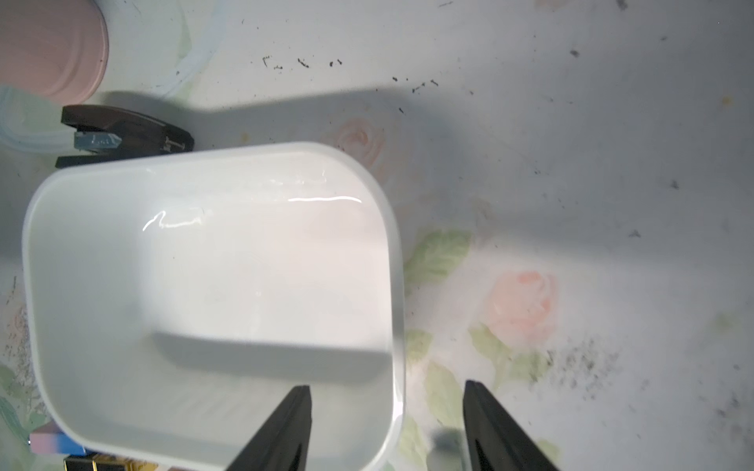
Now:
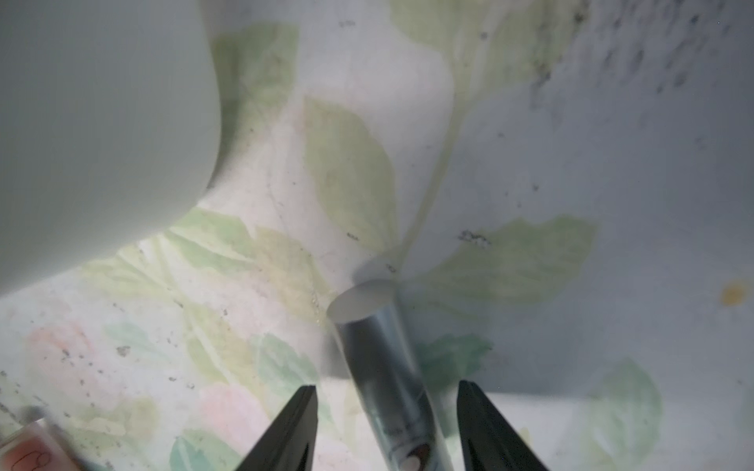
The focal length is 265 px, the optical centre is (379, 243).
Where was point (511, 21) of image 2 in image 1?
[518, 363]
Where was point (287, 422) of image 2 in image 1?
on the gripper
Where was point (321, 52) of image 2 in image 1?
[437, 352]
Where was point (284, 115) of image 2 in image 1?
[415, 369]
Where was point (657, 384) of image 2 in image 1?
out of view
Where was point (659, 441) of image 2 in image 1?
out of view
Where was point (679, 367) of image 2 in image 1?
out of view
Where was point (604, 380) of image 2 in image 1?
out of view
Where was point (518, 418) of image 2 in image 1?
out of view
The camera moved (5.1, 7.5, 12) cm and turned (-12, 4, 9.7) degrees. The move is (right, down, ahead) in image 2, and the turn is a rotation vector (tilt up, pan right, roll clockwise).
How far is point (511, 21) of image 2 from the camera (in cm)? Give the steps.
In image 1: (518, 363)
Lens distortion: small, but non-square pixels can throw off triangulation
Depth by eye ≈ 7.0 cm
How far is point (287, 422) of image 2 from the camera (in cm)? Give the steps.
In image 1: it moves with the camera, so can't triangulate
Depth by eye ≈ 7.5 cm
